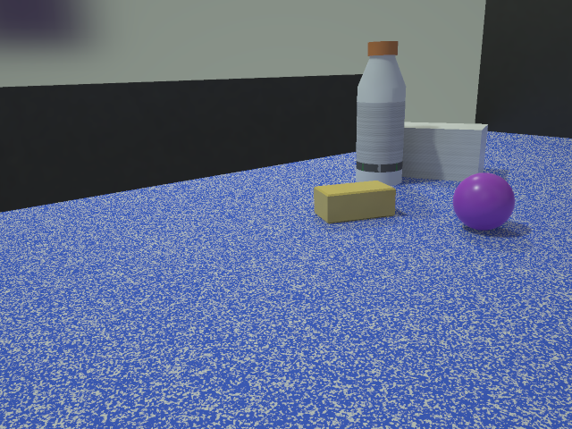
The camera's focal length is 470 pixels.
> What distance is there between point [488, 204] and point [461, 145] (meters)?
About 0.183 m
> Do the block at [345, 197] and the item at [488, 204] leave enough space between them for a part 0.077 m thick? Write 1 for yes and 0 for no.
0
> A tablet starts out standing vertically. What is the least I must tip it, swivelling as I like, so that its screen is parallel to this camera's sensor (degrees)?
About 17 deg
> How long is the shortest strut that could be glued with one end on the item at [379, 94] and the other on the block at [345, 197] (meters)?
About 0.077 m
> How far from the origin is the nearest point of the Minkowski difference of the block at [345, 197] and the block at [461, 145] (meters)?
About 0.128 m
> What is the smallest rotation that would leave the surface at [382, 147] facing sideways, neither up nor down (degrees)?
About 0 deg
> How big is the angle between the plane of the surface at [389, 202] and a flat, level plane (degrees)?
About 90 deg
